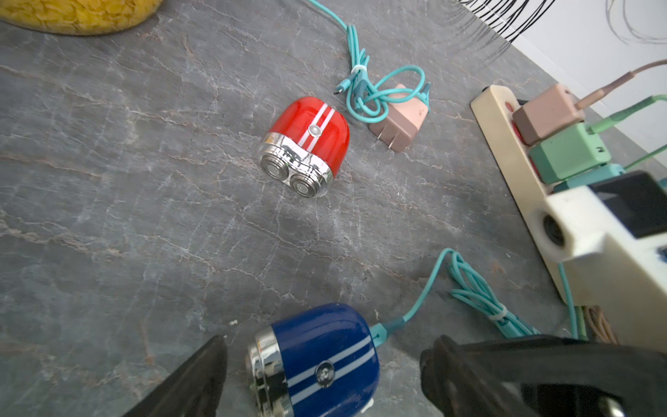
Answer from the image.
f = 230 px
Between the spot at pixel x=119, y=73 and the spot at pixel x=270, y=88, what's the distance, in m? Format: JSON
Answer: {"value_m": 0.104}
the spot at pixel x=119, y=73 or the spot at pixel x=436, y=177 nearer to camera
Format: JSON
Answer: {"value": "spot at pixel x=119, y=73"}
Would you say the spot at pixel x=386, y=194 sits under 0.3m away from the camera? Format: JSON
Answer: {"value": true}
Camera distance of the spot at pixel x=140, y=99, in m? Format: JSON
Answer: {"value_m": 0.162}
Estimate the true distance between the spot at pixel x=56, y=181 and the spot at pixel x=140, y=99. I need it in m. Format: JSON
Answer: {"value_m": 0.069}
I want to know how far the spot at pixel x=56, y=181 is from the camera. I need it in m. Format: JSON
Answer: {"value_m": 0.131}
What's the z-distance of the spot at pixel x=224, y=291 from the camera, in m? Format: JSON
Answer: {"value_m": 0.143}
